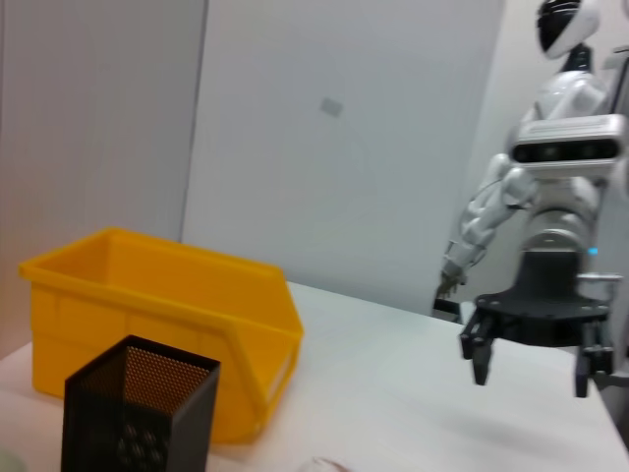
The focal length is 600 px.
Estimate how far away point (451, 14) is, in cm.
80.3
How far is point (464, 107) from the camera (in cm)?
83.0
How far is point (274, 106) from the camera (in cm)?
86.8
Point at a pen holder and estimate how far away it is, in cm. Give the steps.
Position in the image: (139, 407)
Edges: (63, 402), (214, 409)
Apparent size = √((214 - 63)² + (409 - 402)²) = 151 px
Physical size ≈ 9.7 cm
Depth = focal length · physical size / apparent size = 600 · 9.7 / 151 = 38.5 cm
